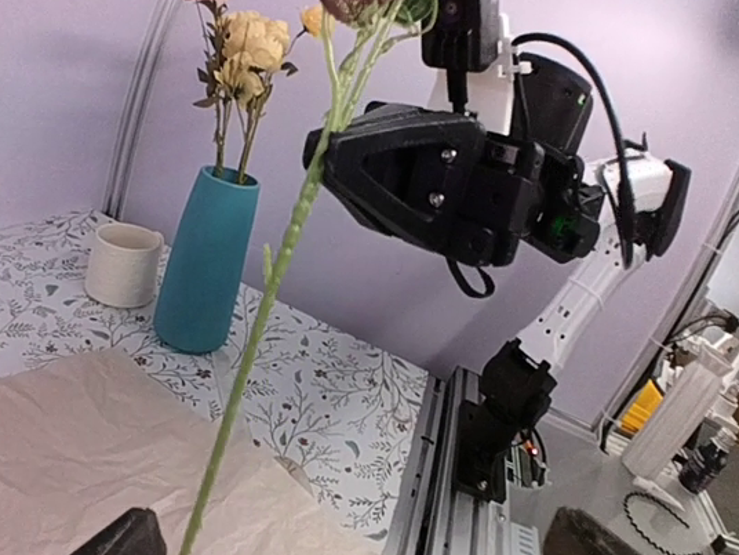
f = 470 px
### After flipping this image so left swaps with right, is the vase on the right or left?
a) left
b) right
b) right

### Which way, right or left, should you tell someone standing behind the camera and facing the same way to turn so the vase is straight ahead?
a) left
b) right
a) left

